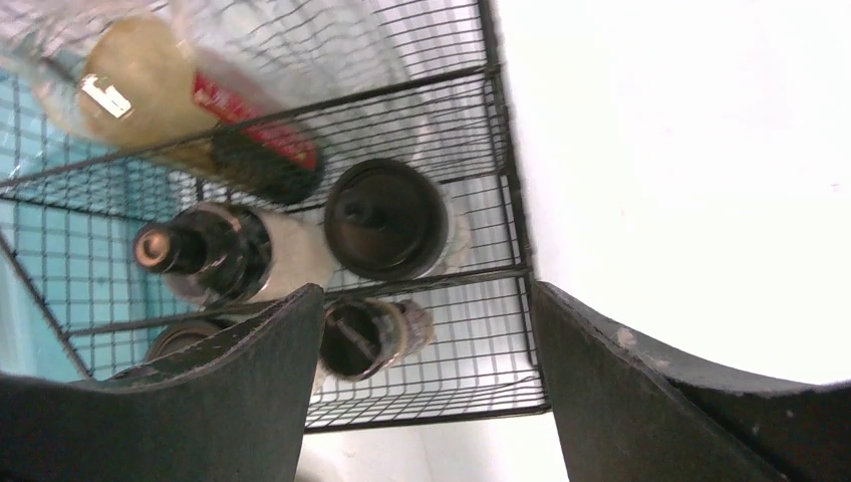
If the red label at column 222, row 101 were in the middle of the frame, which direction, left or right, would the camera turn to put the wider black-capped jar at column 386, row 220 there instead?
Right.
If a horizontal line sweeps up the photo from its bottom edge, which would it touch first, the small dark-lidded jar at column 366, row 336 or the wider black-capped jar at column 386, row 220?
The small dark-lidded jar.
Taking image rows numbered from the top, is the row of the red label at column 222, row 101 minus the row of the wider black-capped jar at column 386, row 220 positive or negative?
Negative.
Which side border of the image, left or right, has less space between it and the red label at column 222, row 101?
Left.
